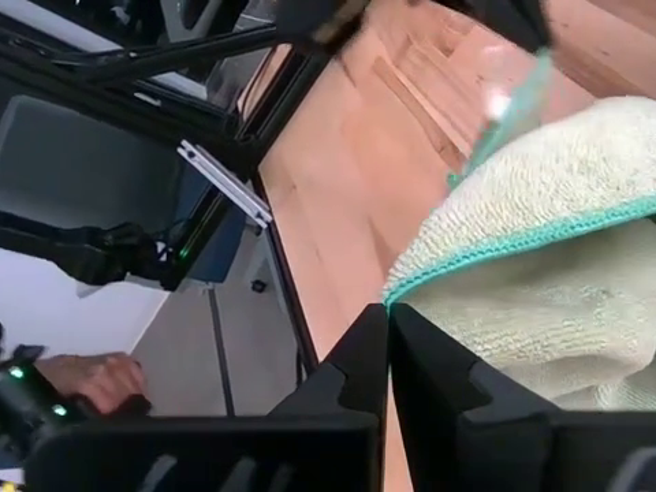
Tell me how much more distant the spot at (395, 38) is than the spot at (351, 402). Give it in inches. ~15.5 in.
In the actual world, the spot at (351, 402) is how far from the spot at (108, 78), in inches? ~21.3 in.
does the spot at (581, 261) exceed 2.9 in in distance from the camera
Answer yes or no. Yes.
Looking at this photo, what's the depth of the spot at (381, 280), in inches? ~15.2 in.
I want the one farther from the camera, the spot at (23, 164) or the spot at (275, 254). The spot at (23, 164).
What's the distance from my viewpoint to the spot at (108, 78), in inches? ~19.6 in.
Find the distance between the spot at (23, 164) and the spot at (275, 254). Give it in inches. ~56.1 in.
